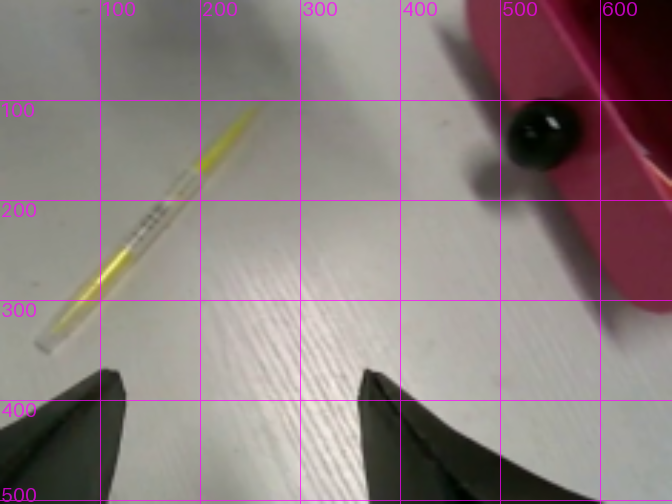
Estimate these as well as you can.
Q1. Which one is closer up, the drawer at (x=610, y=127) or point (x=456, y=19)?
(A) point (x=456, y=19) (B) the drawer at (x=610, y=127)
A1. (B)

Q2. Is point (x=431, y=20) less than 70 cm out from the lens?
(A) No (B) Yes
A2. (B)

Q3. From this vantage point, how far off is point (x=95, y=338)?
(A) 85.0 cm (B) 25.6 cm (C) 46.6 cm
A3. (B)

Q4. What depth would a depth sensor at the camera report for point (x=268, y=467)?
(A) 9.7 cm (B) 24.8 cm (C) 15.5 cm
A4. (B)

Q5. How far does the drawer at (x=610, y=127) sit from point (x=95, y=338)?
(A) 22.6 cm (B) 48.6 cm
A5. (A)

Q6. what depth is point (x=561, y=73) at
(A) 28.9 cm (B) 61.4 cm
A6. (A)

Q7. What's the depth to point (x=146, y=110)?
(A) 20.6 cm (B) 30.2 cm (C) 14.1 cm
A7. (B)

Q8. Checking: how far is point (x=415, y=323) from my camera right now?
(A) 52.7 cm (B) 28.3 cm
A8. (B)

